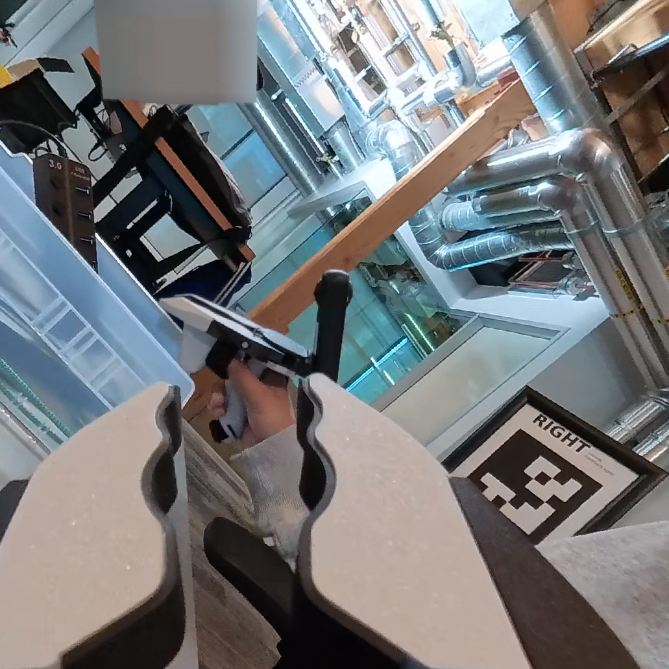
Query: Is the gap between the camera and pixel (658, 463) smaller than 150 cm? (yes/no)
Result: No.
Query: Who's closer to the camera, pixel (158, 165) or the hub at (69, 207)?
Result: the hub at (69, 207)
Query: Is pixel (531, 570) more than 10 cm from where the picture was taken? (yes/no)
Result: No.
